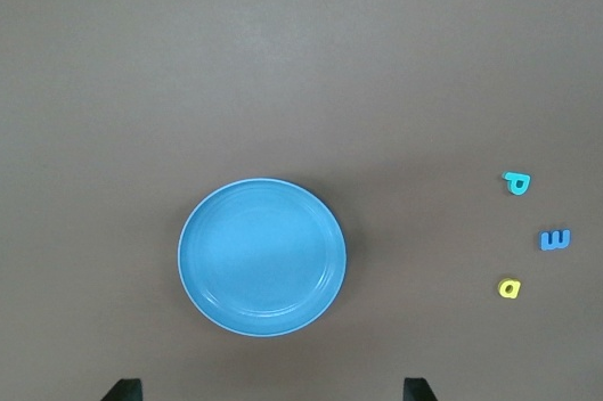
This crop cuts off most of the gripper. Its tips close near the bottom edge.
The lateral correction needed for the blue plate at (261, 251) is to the left.
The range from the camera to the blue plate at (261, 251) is 54 cm.
